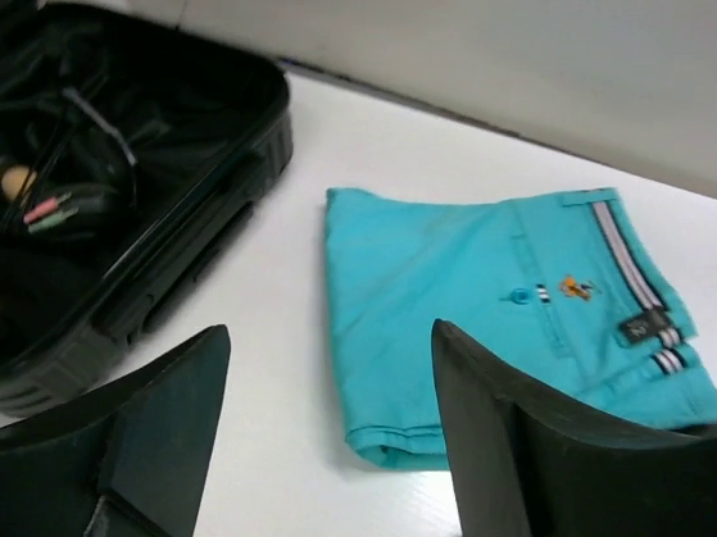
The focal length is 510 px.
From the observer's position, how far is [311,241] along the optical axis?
0.523 metres

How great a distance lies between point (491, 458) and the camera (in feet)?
0.298

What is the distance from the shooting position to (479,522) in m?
0.101

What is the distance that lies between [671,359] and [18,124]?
25.20 inches

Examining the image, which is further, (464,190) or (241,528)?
(464,190)

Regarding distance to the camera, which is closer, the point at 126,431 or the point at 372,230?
the point at 126,431

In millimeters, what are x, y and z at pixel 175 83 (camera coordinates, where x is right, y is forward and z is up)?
(-226, 616, 227)

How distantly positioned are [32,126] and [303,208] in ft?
0.943

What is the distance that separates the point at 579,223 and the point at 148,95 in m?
0.523

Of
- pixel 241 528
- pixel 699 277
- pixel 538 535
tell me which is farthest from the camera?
pixel 699 277

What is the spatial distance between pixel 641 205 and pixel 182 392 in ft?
1.823

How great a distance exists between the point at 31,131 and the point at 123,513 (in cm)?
54.9

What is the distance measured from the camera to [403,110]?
63.5 centimetres

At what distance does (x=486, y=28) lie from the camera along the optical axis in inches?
21.88

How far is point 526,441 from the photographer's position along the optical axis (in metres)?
0.074

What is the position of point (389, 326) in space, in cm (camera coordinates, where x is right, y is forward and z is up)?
(2.5, 41.8, -4.7)

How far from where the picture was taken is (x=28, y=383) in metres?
0.353

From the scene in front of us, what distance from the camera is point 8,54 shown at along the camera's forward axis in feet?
1.885

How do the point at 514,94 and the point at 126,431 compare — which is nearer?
the point at 126,431

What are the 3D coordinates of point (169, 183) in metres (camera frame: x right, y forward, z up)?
(-0.198, 0.528, 0.089)

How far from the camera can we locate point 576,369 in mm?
405

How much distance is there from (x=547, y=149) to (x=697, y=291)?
220 millimetres

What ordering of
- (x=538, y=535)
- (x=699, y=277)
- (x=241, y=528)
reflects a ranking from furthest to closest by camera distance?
(x=699, y=277) → (x=241, y=528) → (x=538, y=535)
